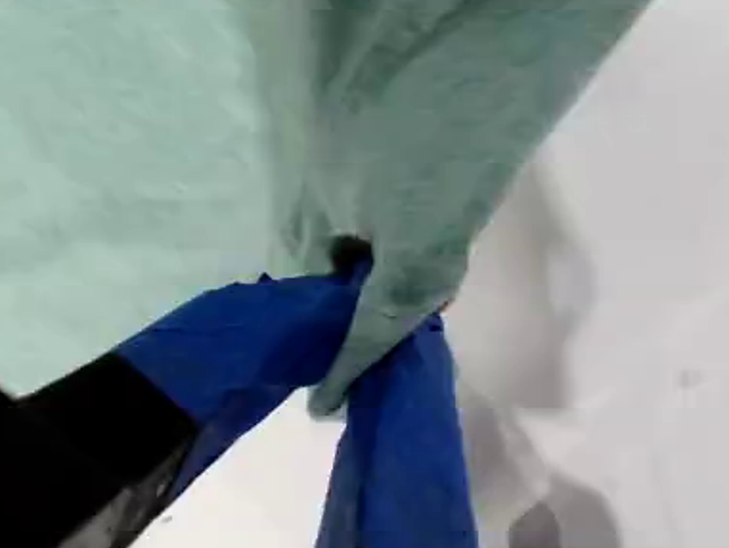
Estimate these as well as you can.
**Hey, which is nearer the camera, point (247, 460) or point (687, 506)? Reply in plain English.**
It looks like point (687, 506) is nearer.

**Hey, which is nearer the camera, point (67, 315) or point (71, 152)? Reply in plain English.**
It looks like point (71, 152) is nearer.

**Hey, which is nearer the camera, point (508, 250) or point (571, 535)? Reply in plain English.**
It looks like point (508, 250) is nearer.

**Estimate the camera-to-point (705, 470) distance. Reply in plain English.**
That's 25.2 cm.

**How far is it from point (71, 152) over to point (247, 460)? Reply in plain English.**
Looks like 12.1 cm.

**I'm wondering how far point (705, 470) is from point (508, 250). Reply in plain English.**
approx 8.2 cm

